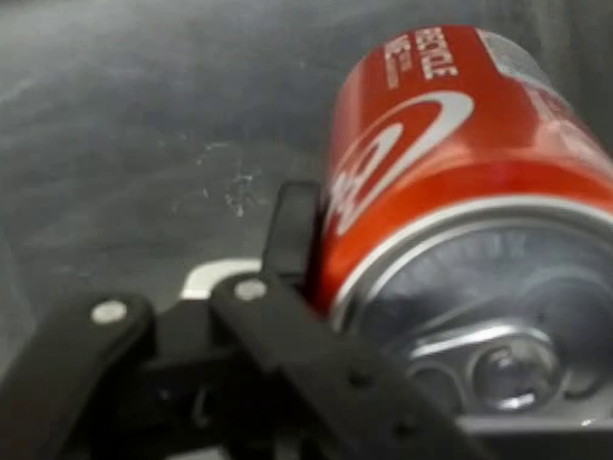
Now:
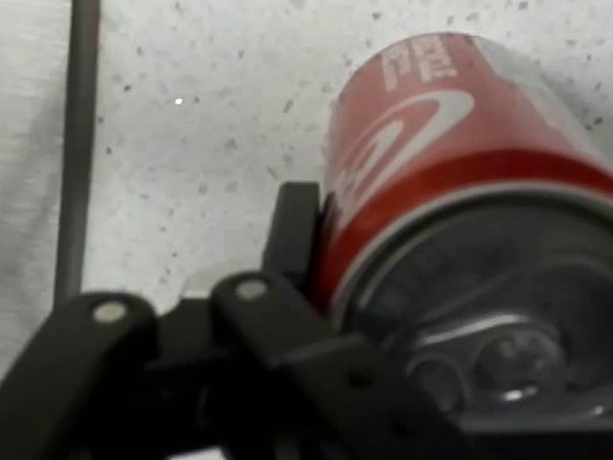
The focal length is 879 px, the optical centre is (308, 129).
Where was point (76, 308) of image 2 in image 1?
on the gripper
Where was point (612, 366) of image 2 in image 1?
moved
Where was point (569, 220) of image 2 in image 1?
moved
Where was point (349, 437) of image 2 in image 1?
on the gripper
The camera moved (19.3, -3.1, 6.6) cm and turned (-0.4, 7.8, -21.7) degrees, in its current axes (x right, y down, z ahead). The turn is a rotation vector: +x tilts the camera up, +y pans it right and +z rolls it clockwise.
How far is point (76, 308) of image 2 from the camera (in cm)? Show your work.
Same point in image 1: it moves with the camera, so can't triangulate
Depth by eye ≈ 11.9 cm
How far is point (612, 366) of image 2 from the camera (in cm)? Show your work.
Same point in image 1: it moved, so can't triangulate
Depth by eye ≈ 13.6 cm
